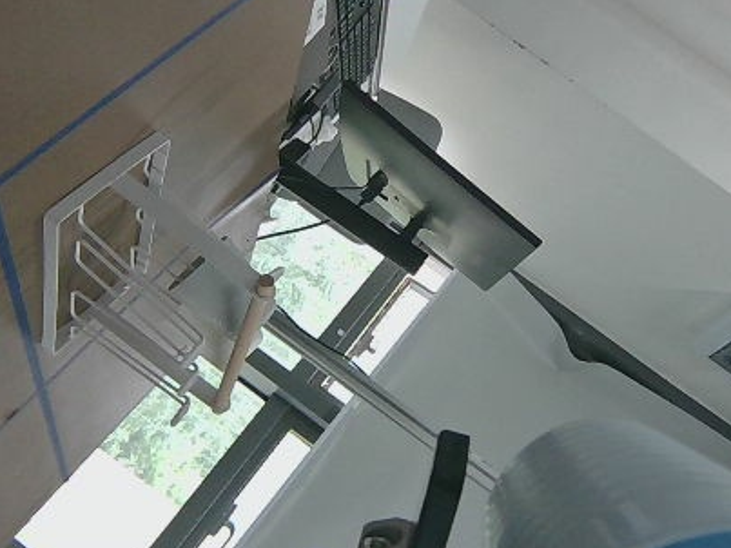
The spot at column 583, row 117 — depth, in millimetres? Roughly 2381mm.
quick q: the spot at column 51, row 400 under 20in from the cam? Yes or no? No.
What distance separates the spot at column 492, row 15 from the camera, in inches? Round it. Roughly 93in.
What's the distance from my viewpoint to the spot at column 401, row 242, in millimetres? Roughly 1268mm.
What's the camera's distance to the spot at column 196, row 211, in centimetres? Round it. Roughly 98cm.
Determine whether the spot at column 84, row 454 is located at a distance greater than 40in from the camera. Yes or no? Yes.
